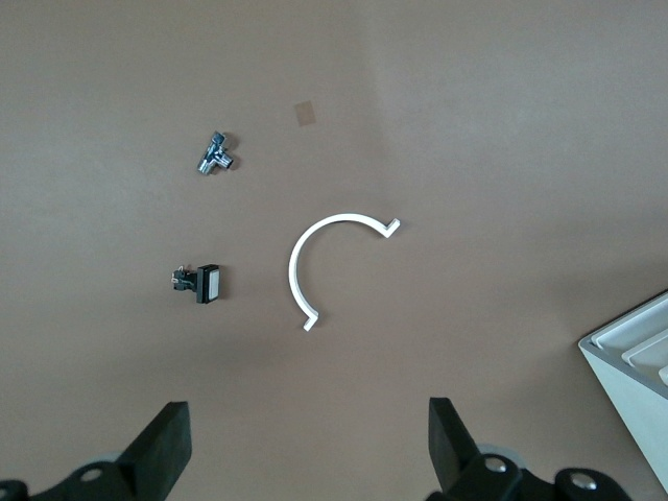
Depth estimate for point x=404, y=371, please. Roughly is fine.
~59cm

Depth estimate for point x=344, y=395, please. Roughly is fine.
~60cm

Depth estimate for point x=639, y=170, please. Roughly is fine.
~54cm

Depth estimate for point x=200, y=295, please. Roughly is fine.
~55cm

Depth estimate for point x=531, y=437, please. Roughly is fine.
~60cm

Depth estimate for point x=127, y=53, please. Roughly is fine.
~53cm

